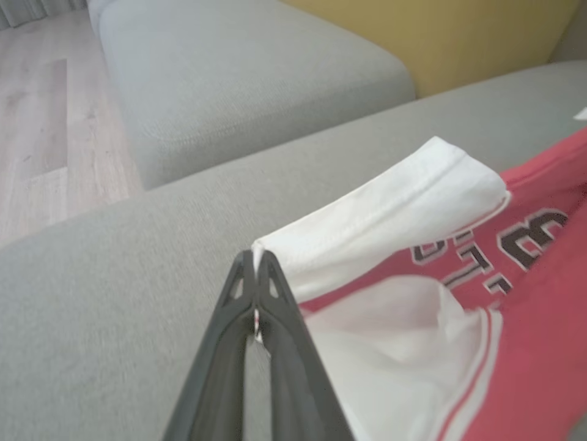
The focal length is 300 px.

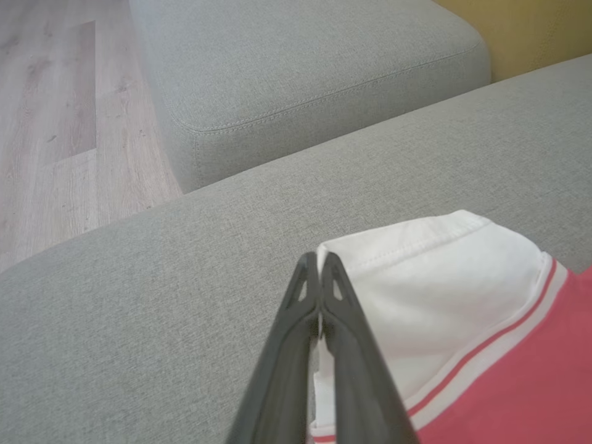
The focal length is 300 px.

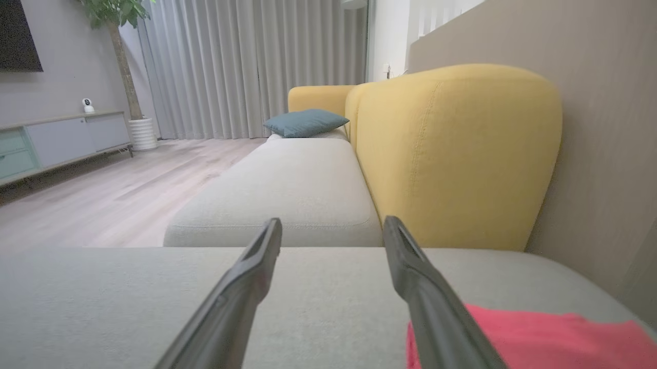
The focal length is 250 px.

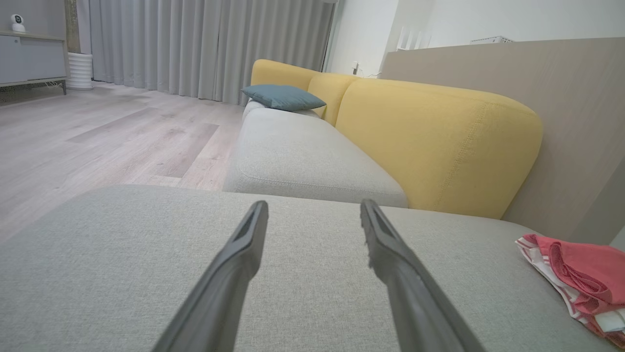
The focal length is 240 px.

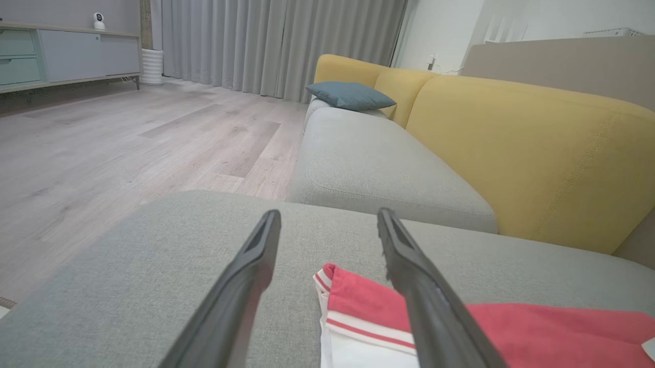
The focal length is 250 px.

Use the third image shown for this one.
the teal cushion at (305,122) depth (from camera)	1.652 m
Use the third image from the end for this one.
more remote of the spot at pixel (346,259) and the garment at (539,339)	the spot at pixel (346,259)
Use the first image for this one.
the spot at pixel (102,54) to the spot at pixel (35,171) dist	1.123 m
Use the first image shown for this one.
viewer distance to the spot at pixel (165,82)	0.544 m
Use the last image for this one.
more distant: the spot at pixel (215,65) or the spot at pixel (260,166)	the spot at pixel (215,65)
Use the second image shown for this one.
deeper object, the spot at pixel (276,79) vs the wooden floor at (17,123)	the wooden floor at (17,123)
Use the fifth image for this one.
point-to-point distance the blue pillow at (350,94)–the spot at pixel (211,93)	2.108 m
